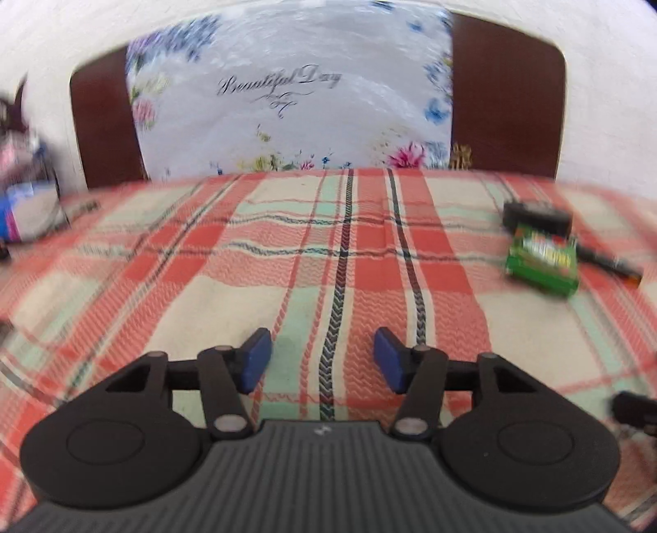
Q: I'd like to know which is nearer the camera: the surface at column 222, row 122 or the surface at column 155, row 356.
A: The surface at column 155, row 356
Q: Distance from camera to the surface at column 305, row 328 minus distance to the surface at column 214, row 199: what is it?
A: -0.157 meters
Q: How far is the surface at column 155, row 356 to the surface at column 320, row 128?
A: 0.376 meters
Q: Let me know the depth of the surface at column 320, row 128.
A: 0.391 meters
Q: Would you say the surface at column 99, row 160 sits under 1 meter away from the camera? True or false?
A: True
